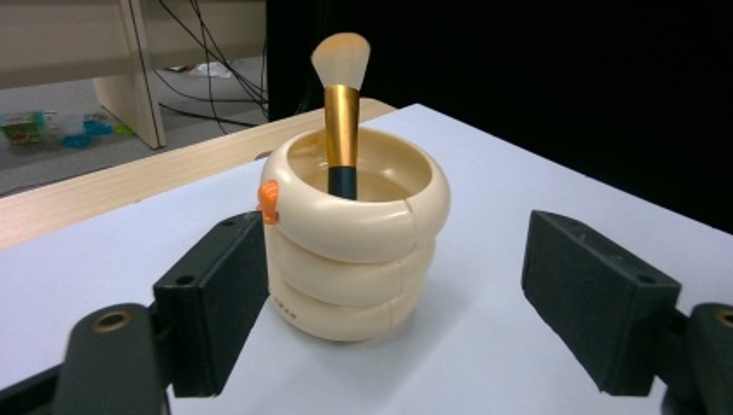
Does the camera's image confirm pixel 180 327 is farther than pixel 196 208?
No

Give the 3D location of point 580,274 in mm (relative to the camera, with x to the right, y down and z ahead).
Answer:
(39, 12, 68)

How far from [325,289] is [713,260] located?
0.38 metres

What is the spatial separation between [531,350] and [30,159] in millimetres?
1901

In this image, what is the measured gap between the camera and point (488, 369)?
0.741 ft

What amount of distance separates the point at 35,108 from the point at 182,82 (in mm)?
721

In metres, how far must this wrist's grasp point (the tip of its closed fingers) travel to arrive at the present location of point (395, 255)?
0.07

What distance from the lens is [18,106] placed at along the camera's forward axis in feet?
5.69

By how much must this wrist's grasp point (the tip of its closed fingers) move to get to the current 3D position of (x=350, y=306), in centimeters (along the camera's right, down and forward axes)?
(-1.9, 4.6, 9.0)

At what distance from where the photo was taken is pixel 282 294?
0.21 m

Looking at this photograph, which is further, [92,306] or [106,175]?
[106,175]

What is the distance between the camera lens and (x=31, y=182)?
1.36m

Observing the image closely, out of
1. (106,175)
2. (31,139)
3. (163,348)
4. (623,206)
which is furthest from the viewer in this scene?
(31,139)

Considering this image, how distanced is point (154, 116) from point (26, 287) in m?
1.57

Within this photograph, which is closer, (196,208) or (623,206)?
(196,208)

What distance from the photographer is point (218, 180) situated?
0.34 meters

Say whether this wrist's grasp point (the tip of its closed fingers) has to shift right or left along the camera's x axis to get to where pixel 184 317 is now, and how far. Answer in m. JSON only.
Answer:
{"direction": "left", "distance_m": 0.043}

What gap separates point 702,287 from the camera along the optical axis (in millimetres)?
316

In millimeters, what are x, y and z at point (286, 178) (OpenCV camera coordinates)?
(-39, -14, 183)

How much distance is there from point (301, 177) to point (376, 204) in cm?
6.7

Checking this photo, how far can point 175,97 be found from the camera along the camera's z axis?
2.05 meters

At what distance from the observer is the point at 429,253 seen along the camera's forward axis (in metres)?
0.22

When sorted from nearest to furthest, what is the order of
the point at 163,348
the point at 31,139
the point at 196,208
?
1. the point at 163,348
2. the point at 196,208
3. the point at 31,139

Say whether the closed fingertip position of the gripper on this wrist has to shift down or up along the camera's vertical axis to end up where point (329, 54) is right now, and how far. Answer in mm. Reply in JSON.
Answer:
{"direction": "up", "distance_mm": 94}

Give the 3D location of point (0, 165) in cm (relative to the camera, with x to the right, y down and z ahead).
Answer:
(-138.4, -16.2, 141.1)

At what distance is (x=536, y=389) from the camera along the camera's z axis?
8.66 inches

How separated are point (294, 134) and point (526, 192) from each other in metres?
0.29
